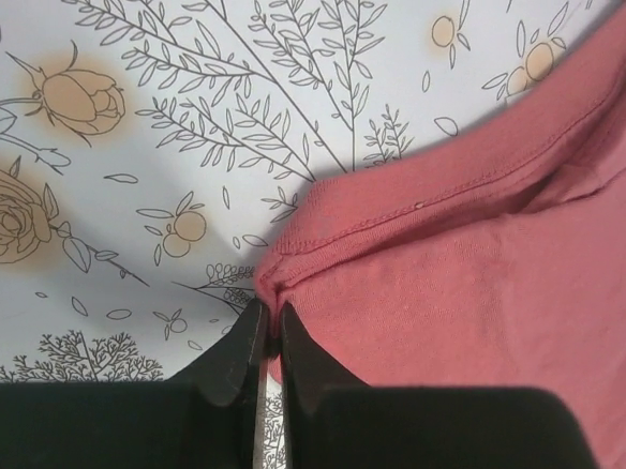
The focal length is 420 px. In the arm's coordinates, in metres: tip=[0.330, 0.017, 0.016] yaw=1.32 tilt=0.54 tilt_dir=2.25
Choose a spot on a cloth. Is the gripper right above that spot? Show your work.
Cloth: at (462, 262)
Spot straight below the gripper: (267, 307)
Gap right in the picture ≈ 0.071 m
Gap up in the picture ≈ 0.012 m
Picture right, in the arm's axes = (cos(yaw), sin(yaw)) = (cos(1.32), sin(1.32)) = (0.248, 0.969)
Picture up, in the arm's axes = (-sin(yaw), cos(yaw)) = (-0.969, 0.248)
Move = gap right * picture right + gap up * picture up = 0.071 * (0.248, 0.969) + 0.012 * (-0.969, 0.248) = (0.006, 0.072) m
New position = tip + move = (0.330, 0.017) + (0.006, 0.072) = (0.336, 0.089) m
Distance to move = sqrt(0.006^2 + 0.072^2) = 0.072 m
Lined up (within 0.02 m)? 0.072 >= 0.02, so no
